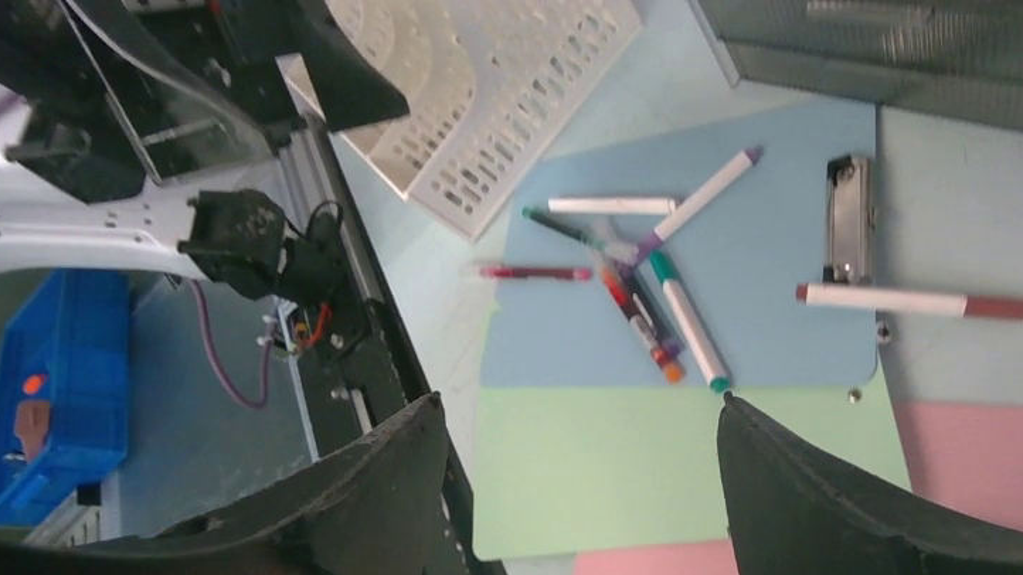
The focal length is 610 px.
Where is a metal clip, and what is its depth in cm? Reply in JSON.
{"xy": [850, 206], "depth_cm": 39.2}
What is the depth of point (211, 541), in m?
0.066
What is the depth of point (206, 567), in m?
0.055
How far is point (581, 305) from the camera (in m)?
0.490
